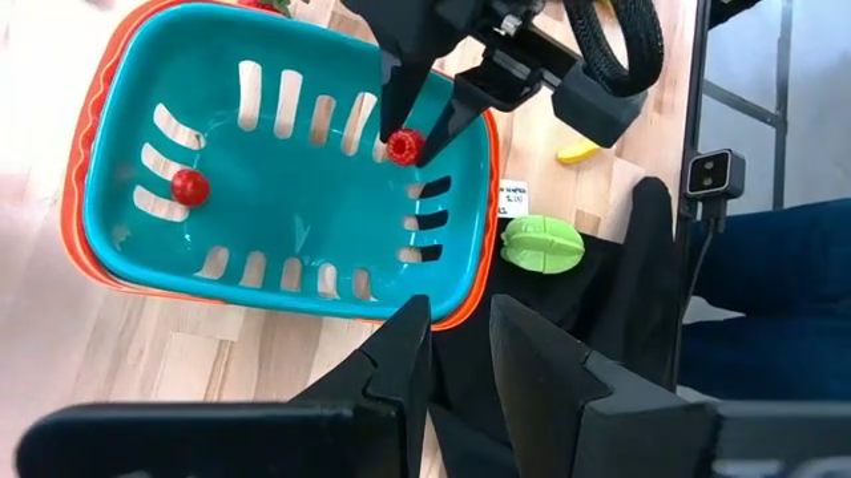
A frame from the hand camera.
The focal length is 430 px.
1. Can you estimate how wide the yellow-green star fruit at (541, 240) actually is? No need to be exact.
around 5 centimeters
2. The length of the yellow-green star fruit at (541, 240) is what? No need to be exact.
around 7 centimeters
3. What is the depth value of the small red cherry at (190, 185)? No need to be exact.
around 29 centimeters
